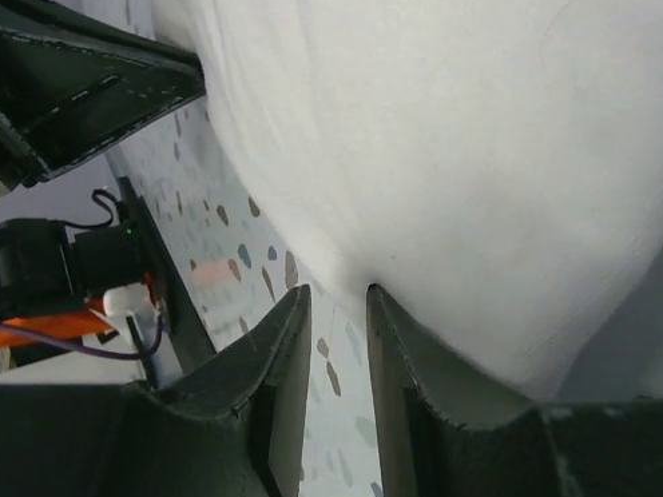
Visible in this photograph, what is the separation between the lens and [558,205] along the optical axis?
84 mm

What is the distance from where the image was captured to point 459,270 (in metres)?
0.11

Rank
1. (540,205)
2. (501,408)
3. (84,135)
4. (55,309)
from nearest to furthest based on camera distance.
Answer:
1. (501,408)
2. (540,205)
3. (84,135)
4. (55,309)

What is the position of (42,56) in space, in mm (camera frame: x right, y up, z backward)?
(-120, 79, -216)

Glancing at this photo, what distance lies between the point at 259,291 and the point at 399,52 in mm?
172

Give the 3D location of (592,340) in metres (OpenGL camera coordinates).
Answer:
(0.045, -0.016, -0.089)

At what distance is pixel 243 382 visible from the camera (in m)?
0.08

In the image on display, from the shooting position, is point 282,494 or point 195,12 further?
point 195,12

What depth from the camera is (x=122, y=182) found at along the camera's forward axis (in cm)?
58.6

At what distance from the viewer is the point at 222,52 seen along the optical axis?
197 millimetres

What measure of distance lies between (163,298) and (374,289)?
38.8 centimetres

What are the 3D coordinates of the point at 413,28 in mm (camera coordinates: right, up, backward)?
(16, 44, -103)

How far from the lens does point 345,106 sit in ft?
0.43

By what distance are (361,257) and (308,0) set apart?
0.07m

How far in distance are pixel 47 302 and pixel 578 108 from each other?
1.631 feet

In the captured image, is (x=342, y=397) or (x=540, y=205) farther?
(x=342, y=397)

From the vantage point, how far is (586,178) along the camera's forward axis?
0.08 metres

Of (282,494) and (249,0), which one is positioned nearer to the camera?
(282,494)

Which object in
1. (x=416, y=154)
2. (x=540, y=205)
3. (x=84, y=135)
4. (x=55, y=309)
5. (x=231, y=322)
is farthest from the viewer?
(x=55, y=309)

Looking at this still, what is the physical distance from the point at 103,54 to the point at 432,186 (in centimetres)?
17.2

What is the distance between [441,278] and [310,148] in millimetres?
60

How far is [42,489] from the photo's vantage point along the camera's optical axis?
31 mm

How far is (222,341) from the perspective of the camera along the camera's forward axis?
0.37 meters
